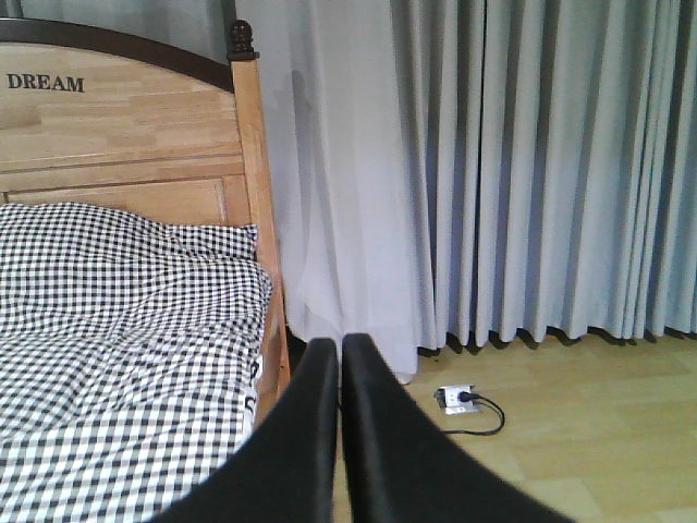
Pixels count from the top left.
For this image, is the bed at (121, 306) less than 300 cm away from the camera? yes
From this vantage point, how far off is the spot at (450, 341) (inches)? 78.7 in
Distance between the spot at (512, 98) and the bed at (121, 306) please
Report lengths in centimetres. 126.5 cm
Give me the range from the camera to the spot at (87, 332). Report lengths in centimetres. 108.2 cm
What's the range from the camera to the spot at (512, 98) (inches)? 66.0 in
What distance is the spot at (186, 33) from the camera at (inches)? 59.0 in
